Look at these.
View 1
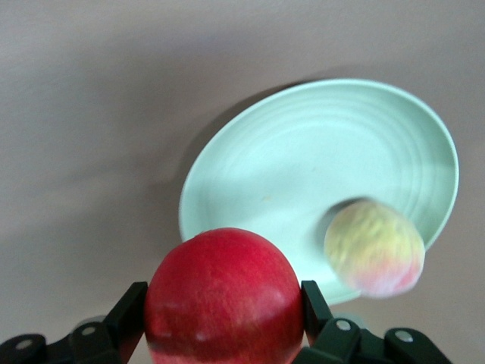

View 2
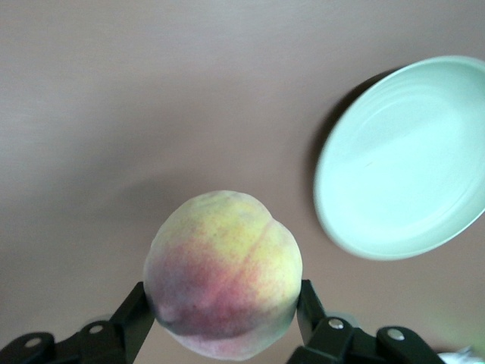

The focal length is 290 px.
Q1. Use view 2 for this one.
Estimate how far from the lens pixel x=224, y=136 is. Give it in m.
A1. 0.285 metres.

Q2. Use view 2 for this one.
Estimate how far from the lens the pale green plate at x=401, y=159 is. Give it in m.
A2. 0.317 metres.

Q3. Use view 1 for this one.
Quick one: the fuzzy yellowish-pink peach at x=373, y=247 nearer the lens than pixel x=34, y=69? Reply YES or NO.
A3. NO.

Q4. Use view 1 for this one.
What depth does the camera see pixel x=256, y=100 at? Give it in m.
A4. 0.216 metres.

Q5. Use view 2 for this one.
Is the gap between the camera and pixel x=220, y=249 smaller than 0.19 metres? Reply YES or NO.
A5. YES.

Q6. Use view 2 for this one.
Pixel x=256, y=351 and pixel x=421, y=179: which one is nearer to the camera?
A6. Pixel x=256, y=351.

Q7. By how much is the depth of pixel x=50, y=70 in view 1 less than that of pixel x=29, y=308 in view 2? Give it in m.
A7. 0.139 metres.

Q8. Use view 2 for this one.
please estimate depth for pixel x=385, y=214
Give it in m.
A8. 0.341 metres.

